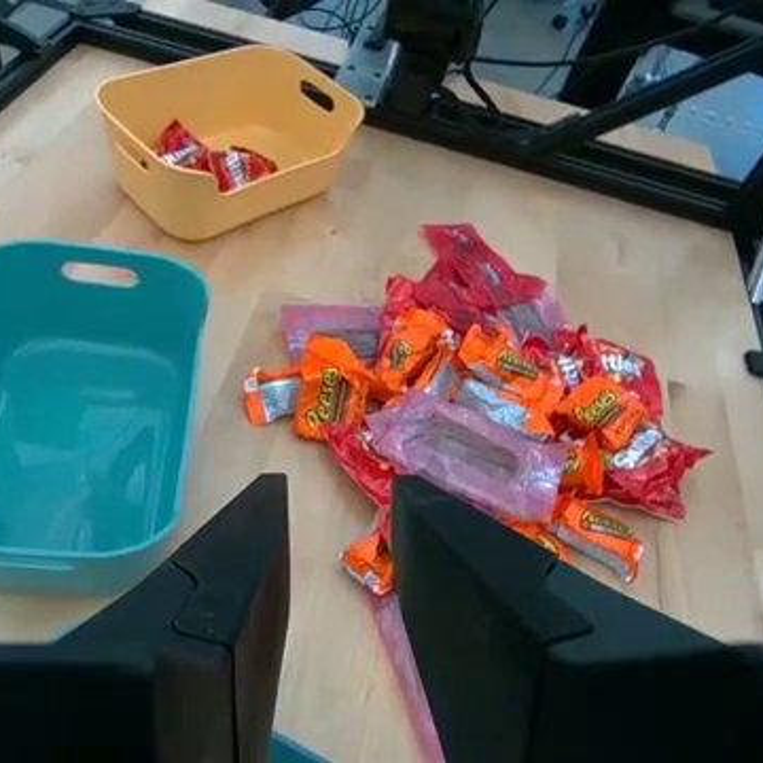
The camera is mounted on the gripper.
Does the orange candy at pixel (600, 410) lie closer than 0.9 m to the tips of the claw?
Yes
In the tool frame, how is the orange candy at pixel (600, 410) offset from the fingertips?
0.207 m to the right, 0.122 m down and 0.348 m forward
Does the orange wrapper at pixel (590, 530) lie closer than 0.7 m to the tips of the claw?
Yes
